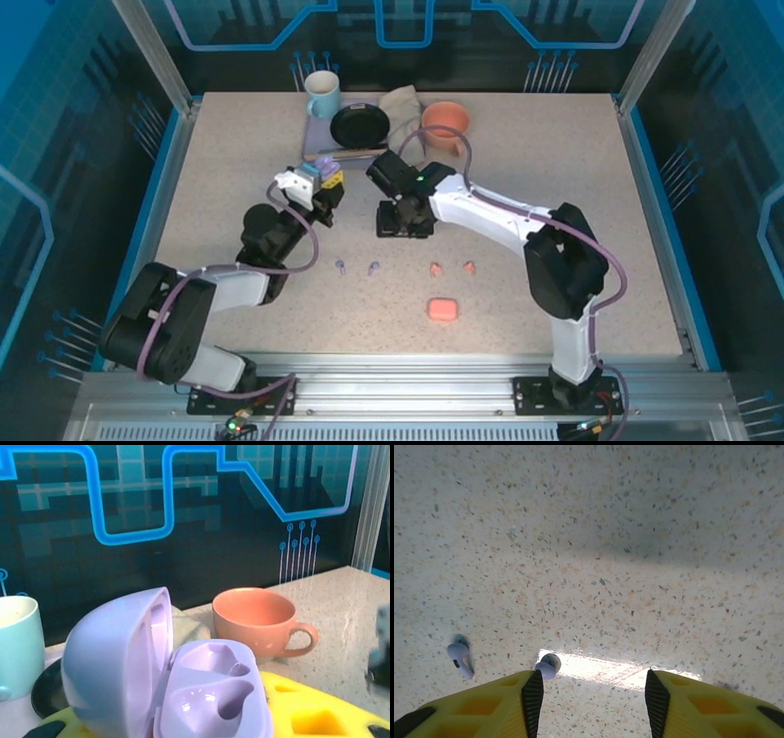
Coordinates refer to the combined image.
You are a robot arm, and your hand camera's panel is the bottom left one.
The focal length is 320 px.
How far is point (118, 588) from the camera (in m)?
0.52
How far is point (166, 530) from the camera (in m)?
0.54
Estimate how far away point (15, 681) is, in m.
0.36
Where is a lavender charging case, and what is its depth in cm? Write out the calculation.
Pixel: (209, 700)
Endpoints: (63, 678), (260, 678)
Apparent span = 260 − 63 = 197 px
Real span ≈ 3.9 cm
Distance from the camera = focal length × real span ÷ apparent span = 320 × 3.9 ÷ 197 = 6.3 cm
